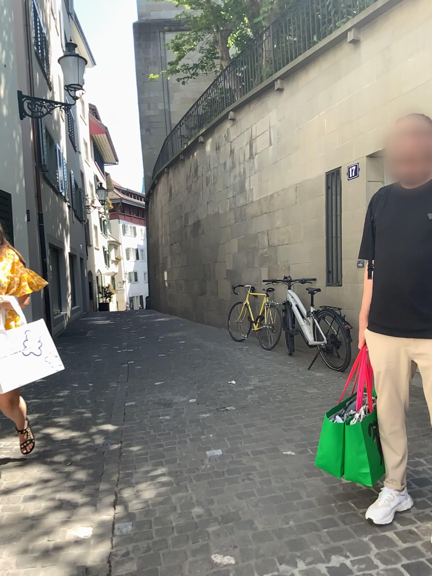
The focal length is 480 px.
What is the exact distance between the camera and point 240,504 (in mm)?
2592

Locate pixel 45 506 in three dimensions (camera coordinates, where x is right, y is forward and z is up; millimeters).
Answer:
(-957, 2695, -1224)

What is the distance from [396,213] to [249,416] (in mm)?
2472

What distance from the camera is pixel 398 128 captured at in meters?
2.05

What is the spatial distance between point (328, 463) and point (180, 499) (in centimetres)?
88

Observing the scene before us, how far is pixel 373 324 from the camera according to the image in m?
2.23

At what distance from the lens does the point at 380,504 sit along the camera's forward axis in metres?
2.24

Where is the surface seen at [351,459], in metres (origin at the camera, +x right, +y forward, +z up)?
(0.64, 2.32, -0.83)

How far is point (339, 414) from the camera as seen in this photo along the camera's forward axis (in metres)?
2.41

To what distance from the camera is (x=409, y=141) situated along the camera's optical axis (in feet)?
6.59

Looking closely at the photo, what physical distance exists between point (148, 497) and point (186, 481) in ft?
0.88

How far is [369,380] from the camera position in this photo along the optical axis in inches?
94.7

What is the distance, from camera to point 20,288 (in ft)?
10.2

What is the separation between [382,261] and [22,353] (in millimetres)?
2158

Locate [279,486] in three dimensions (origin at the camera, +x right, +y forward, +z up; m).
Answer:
(0.36, 2.77, -1.14)

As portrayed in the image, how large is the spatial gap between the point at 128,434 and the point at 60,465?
0.68 meters

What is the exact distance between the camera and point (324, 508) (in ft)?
8.11
